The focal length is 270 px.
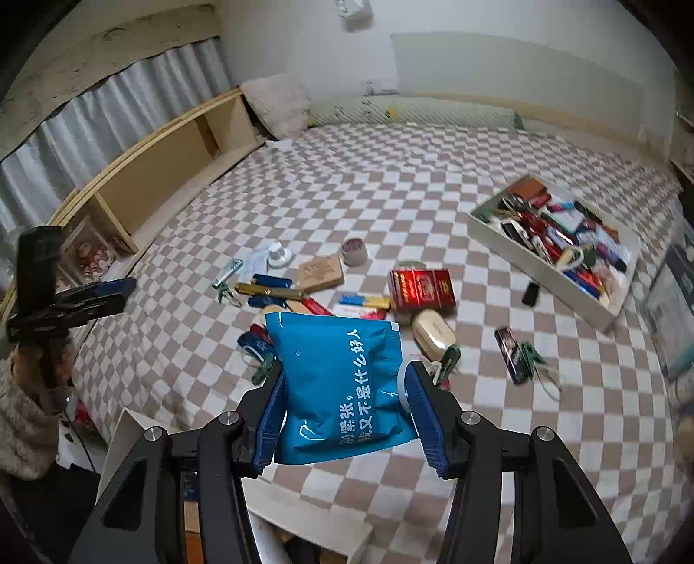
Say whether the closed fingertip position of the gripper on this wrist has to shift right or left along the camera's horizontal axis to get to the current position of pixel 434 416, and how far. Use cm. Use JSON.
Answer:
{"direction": "right", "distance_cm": 2.6}

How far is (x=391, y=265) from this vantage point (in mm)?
447

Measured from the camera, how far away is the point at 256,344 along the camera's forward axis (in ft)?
1.245

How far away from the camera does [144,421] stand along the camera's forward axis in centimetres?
22.1

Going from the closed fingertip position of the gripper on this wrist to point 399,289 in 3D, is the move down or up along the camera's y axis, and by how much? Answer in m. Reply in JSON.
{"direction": "up", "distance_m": 0.049}

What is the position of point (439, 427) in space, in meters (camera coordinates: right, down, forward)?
(0.027, 0.039, 0.072)

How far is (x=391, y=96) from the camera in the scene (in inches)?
35.48

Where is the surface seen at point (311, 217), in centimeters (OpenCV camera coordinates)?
(-9.0, -18.9, 59.8)

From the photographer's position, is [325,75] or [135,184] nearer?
[135,184]

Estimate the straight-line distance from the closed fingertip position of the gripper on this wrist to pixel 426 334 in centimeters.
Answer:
20.8

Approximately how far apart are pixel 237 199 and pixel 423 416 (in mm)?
811

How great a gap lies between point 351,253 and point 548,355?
34.9 centimetres

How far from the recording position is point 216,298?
48.7cm

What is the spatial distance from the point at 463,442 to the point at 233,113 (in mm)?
1276

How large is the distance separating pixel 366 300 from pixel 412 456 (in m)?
0.231

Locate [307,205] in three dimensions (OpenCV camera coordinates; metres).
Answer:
(-0.106, -0.233, 0.634)

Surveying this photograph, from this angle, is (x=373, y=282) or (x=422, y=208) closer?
(x=373, y=282)

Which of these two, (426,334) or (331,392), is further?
(426,334)

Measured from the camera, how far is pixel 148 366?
1.279 feet

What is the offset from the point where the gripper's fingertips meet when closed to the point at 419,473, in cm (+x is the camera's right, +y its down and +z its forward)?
(7.4, 15.3, 11.0)

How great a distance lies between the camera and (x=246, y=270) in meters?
0.520

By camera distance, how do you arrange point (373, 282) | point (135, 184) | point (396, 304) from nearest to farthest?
1. point (396, 304)
2. point (373, 282)
3. point (135, 184)

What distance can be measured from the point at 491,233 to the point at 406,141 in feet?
1.855

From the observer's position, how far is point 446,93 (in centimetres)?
82.7

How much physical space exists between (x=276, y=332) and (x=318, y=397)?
0.101 ft

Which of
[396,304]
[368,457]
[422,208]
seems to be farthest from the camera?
[422,208]

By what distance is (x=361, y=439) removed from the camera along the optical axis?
0.097 m
